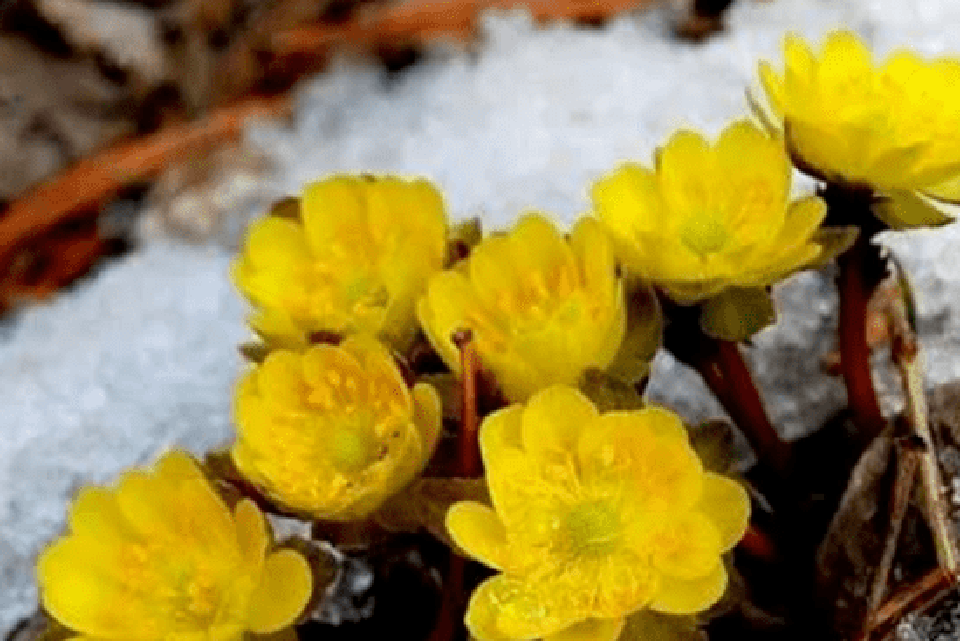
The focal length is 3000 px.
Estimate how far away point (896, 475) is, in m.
0.360
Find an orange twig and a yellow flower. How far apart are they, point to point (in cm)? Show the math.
Orange twig: at (882, 619), depth ≈ 35.5 cm
Yellow flower: at (590, 526), depth ≈ 33.5 cm
Offset in the image plane ≈ 3.7 cm
Depth offset = 35.5 - 33.5 = 2.0 cm
Total distance = √(offset in the image plane² + depth offset²) = √(3.7² + 2.0²) = 4.2 cm
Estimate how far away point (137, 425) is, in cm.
45.2
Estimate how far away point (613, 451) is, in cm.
33.6
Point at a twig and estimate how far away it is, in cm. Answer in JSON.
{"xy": [878, 580], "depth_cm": 35.5}
